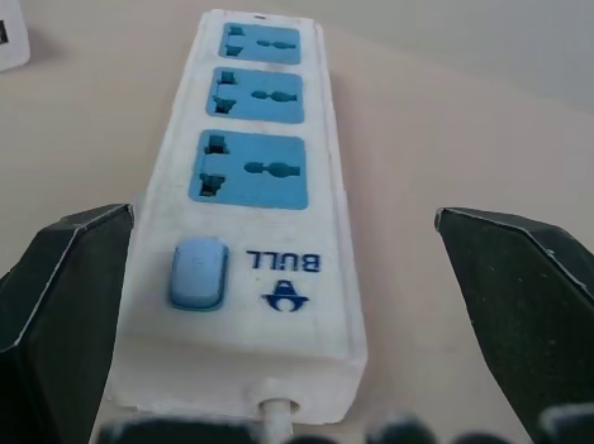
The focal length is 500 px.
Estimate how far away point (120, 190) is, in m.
0.19
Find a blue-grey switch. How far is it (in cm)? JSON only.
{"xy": [198, 276], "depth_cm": 11.2}
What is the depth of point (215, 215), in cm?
12.9
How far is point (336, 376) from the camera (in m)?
0.11
